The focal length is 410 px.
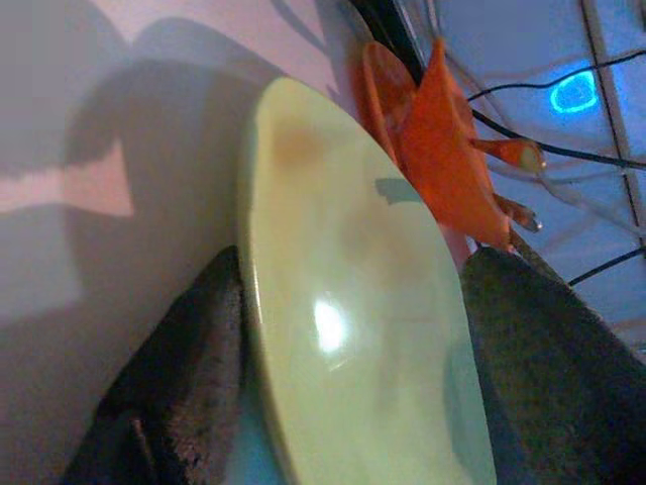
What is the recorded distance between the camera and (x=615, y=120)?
0.441 m

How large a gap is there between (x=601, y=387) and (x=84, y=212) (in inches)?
3.88

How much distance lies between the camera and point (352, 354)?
14.8 cm

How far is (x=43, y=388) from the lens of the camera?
0.071 meters

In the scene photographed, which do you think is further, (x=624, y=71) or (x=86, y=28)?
(x=624, y=71)

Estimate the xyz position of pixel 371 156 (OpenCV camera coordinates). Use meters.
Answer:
(0.024, -0.046, 0.212)

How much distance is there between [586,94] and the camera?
17.15 inches

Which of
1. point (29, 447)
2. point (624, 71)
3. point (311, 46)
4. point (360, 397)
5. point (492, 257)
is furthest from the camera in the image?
point (624, 71)

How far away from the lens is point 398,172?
234mm

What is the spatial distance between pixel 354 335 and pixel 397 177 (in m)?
0.110

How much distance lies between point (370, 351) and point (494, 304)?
84mm

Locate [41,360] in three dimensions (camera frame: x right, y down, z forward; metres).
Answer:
(-0.050, 0.020, 0.072)

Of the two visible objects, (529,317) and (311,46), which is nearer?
(529,317)

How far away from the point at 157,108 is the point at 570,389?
0.111 metres

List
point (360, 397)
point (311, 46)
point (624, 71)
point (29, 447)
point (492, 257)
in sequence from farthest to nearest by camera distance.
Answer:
point (624, 71) > point (311, 46) > point (360, 397) > point (492, 257) > point (29, 447)

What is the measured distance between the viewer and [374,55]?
29.8 cm

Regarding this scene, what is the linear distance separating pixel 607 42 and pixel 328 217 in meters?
0.422

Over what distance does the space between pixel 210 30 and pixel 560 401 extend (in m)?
0.145

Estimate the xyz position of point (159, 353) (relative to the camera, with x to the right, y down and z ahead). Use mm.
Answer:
(-26, 17, 64)

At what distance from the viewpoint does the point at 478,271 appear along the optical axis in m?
0.095

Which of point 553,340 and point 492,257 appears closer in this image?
point 553,340

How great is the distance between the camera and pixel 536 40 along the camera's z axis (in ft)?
1.394

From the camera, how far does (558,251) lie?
524 millimetres
